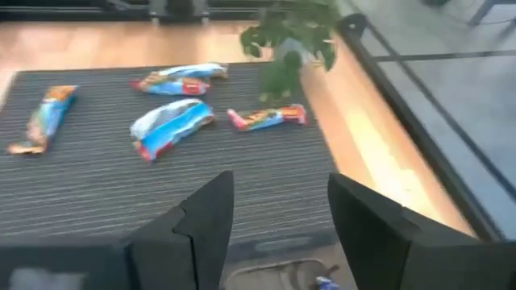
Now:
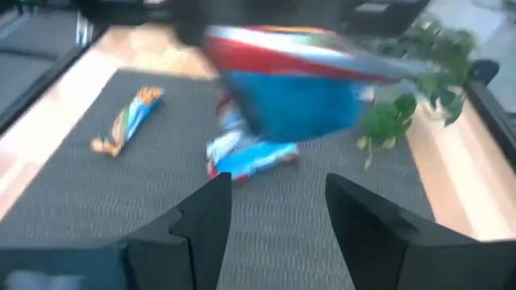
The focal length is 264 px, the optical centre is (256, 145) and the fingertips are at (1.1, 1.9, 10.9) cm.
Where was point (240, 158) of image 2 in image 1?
[164, 131]
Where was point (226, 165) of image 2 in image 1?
[153, 139]
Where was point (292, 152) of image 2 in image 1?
[208, 116]
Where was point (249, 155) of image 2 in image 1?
[172, 127]
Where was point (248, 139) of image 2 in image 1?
[167, 113]
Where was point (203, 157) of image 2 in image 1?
[128, 137]
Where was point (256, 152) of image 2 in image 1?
[178, 123]
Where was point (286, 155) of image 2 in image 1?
[204, 119]
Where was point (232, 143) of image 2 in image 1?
[154, 120]
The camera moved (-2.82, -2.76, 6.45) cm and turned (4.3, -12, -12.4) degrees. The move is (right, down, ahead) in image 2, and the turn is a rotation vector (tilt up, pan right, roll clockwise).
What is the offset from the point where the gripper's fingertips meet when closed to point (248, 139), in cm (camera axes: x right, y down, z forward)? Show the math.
In image 1: (167, 113)
Lens distortion: small
With the camera's turn undone = (167, 113) rotated by (-4.3, 12, 12.4) degrees = (232, 122)
Shift in y = 122 − 139 = -17 px
Pixels from centre = 122 − 145 = -23 px
Depth = (focal length × move down − pixels from centre × move ahead) ÷ shift = (264 × (-2.76) − (-23) × 6.45) ÷ (-17) = (-728.64 − (-148.35)) ÷ (-17) = -580.29 ÷ (-17) = 34.1 cm
Right of the camera = (x − centre x) × depth ÷ focal length = (248 − 256) × 34.1 ÷ 264 = -1.0 cm
Down from the camera = (y − centre y) × depth ÷ focal length = (139 − 145) × 34.1 ÷ 264 = -0.8 cm
From the fingertips = (right, down, depth) − fingertips = (-1.0, -0.8, 34.1) − (1.1, 1.9, 10.9) = (-2.1, -2.7, 23.2) cm
Is that point where the fingertips would close? no
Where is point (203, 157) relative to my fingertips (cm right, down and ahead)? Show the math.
In image 1: (128, 137)
Lens distortion: small
With the camera's turn undone = (128, 137) rotated by (-4.3, 12, 12.4) degrees = (193, 137)
Shift in y = 137 − 157 = -20 px
Pixels from centre = 137 − 145 = -8 px
Depth = (focal length × move down − pixels from centre × move ahead) ÷ shift = (264 × (-2.76) − (-8) × 6.45) ÷ (-20) = (-728.64 − (-51.6)) ÷ (-20) = -677.04 ÷ (-20) = 33.9 cm
Right of the camera = (x − centre x) × depth ÷ focal length = (203 − 256) × 33.9 ÷ 264 = -6.8 cm
Down from the camera = (y − centre y) × depth ÷ focal length = (157 − 145) × 33.9 ÷ 264 = 1.5 cm
From the fingertips = (right, down, depth) − fingertips = (-6.8, 1.5, 33.9) − (1.1, 1.9, 10.9) = (-7.9, -0.4, 23.0) cm
Is that point where the fingertips would close? no
